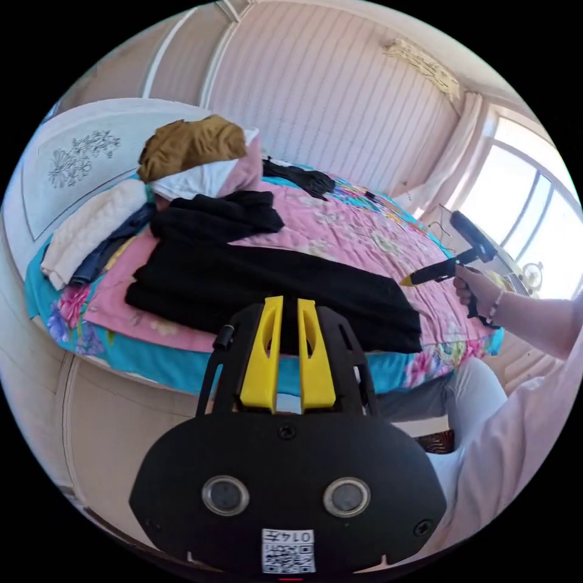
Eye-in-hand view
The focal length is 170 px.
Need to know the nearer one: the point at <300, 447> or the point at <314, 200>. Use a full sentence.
Of the point at <300, 447> and the point at <314, 200>, the camera is closer to the point at <300, 447>.
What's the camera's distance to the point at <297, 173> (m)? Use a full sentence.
The point at <297, 173> appears at a camera distance of 1.055 m.
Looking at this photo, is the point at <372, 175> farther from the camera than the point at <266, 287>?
yes
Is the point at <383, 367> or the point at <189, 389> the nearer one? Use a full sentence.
Between the point at <383, 367> and the point at <189, 389>, the lens is nearest to the point at <189, 389>.
